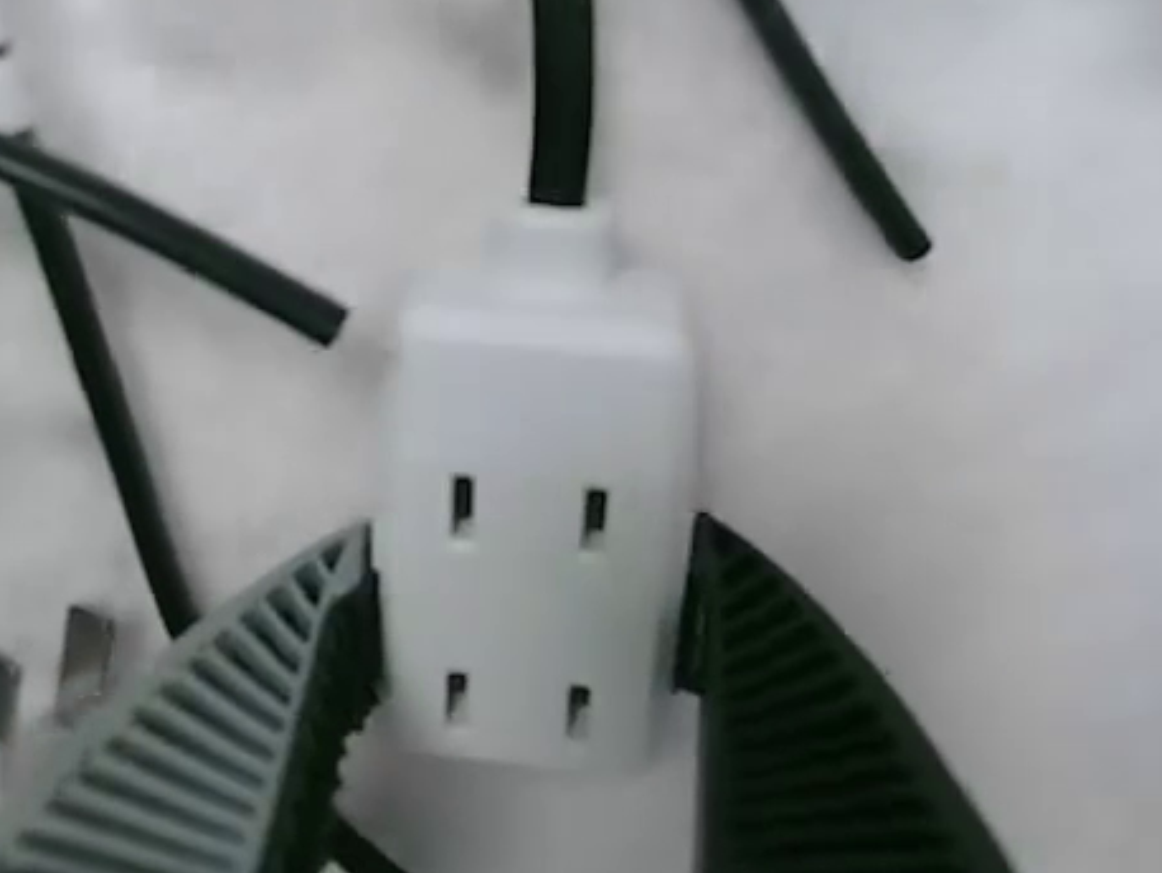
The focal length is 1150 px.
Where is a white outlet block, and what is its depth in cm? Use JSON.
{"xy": [544, 402], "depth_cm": 10.2}
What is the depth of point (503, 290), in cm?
10.3
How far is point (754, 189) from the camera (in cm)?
10.1
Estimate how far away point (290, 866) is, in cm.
8.6
